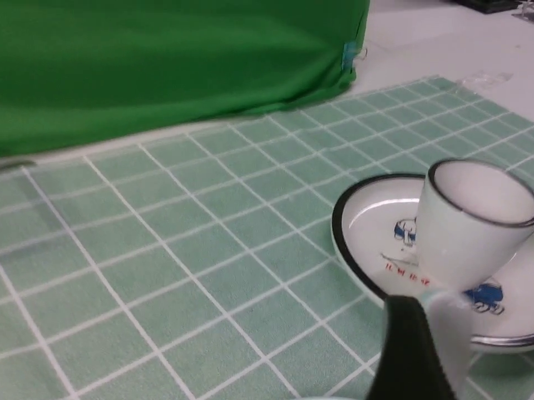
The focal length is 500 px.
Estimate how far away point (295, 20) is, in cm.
52.1
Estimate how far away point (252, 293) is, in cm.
33.7
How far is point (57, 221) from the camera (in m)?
0.35
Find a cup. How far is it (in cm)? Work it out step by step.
Location: (456, 250)
Edge pixels: (422, 271), (505, 171)
Size in pixels = sqrt((505 - 422)**2 + (271 - 171)**2) = 130 px
True size ~ 9.3 cm
Depth = focal length * true size / size in pixels = 500 * 9.3 / 130 = 35.8 cm
